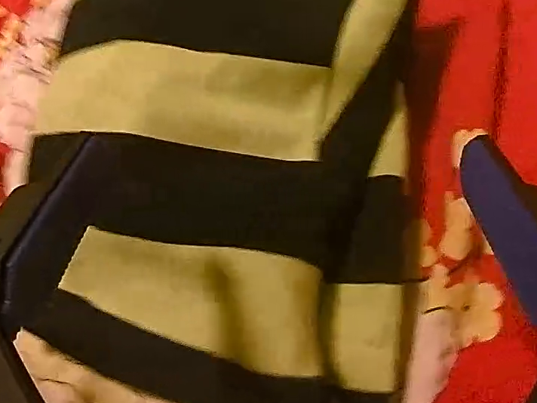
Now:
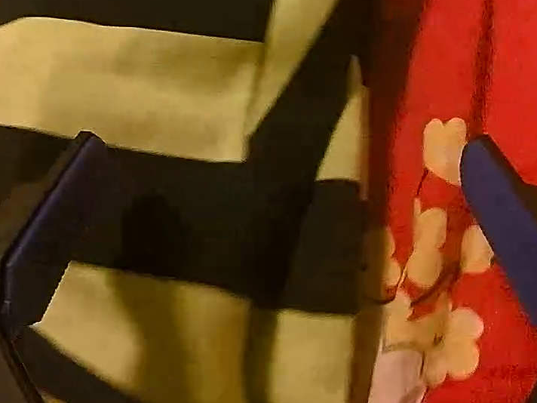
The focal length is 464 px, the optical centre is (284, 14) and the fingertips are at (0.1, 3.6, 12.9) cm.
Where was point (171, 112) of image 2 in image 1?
[254, 121]
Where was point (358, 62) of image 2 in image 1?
[402, 86]
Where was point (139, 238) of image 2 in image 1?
[229, 225]
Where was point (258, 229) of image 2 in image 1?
[325, 214]
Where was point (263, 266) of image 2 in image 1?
[329, 244]
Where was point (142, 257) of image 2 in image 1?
[232, 242]
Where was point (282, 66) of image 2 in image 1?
[345, 88]
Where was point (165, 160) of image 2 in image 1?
[249, 159]
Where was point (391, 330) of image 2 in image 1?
[430, 298]
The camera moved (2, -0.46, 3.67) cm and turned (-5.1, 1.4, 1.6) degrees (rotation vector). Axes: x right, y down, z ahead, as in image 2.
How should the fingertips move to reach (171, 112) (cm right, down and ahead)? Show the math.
In image 1: (254, 121)
Lens distortion: small
Without the rotation = (254, 121) rotated by (5.1, -1.4, -1.6) degrees = (246, 79)
Shift in x = 246 − 171 = 75 px
Pixels from centre = 246 − 284 = -38 px
Depth = (focal length × move right − pixels from centre × move ahead) / shift = (464 × 2 − (-38) × 3.67) / 75 = (928 − (-139.46)) / 75 = 1067.46 / 75 = 14.2 cm
Right of the camera = (x − centre x) × depth / focal length = (171 − 284) × 14.2 / 464 = -3.5 cm
Down from the camera = (y − centre y) × depth / focal length = (112 − 14) × 14.2 / 464 = 3.0 cm
From the fingertips = (right, down, depth) − fingertips = (-3.5, 3.0, 14.2) − (0.1, 3.6, 12.9) = (-3.6, -0.6, 1.3) cm
Is that point where the fingertips would close? maybe
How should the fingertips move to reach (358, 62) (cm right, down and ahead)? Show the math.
In image 1: (402, 86)
Lens distortion: too large to triangulate
Depth by eye ≈ 15.4 cm
Right of the camera = (x − centre x) × depth / focal length = (358 − 284) × 15.4 / 464 = 2.5 cm
Down from the camera = (y − centre y) × depth / focal length = (62 − 14) × 15.4 / 464 = 1.6 cm
From the fingertips = (right, down, depth) − fingertips = (2.5, 1.6, 15.4) − (0.1, 3.6, 12.9) = (2.4, -2.0, 2.5) cm
Is that point where the fingertips would close? no
